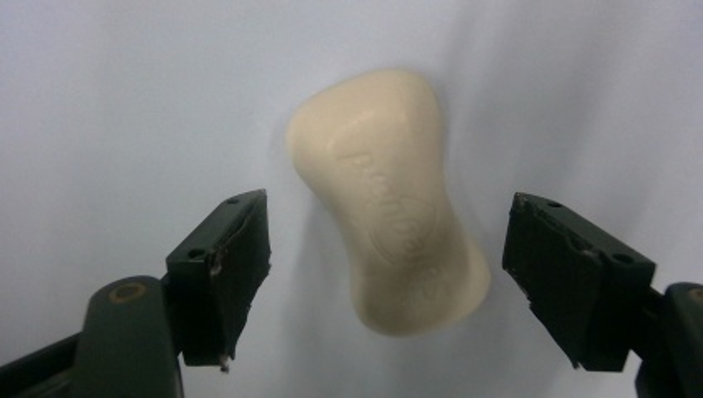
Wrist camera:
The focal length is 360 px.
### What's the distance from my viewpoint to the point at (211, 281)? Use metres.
0.067

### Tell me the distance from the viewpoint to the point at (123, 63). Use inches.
5.2

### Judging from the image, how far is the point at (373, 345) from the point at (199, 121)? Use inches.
4.7

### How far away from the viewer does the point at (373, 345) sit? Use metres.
0.162

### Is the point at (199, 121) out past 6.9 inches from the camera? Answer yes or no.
No

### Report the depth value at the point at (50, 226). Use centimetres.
14.8

